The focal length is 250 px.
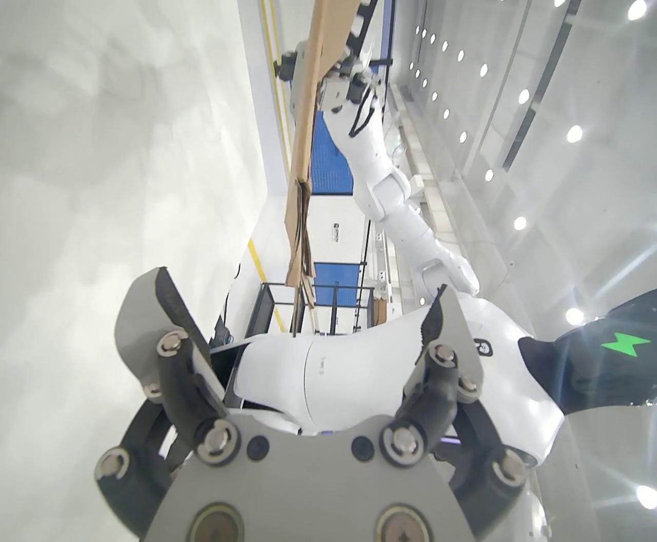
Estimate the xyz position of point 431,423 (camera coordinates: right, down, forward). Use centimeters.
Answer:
(3.0, 3.8, 6.2)

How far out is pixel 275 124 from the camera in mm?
2617

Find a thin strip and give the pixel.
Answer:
[307,102]

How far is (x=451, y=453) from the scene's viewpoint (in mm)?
390

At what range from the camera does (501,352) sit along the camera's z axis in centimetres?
39.2

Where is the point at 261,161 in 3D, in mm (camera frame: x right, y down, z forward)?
(-145, -309, 665)

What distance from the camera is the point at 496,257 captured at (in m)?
4.133

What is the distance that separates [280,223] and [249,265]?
40.91 inches

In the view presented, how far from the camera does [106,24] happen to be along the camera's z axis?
19.5 centimetres

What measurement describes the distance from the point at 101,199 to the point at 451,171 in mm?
6310

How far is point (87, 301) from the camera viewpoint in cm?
20.9

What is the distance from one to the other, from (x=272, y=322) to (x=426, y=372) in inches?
108.23

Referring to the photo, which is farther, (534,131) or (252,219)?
(534,131)

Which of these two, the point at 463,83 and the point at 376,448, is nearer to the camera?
the point at 376,448

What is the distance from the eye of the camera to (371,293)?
2271mm

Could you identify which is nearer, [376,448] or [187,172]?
[376,448]

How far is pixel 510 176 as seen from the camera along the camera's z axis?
3733 mm

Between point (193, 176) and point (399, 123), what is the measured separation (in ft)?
21.967
